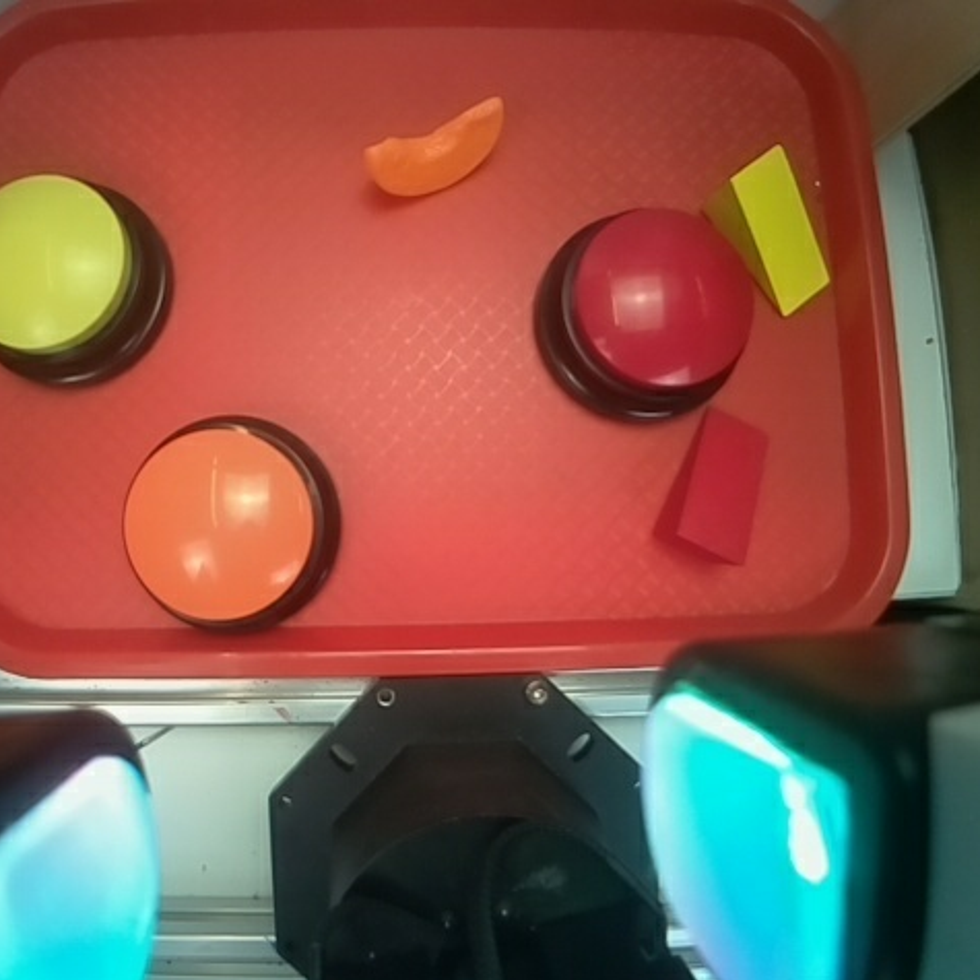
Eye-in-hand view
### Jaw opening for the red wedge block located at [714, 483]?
3.5 cm

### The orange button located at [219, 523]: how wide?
7.1 cm

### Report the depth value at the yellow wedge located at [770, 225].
27.8 cm

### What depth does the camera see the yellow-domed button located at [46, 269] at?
25.6 cm

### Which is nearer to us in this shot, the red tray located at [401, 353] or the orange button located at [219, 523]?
The orange button

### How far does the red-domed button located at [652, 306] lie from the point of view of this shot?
25.8 cm

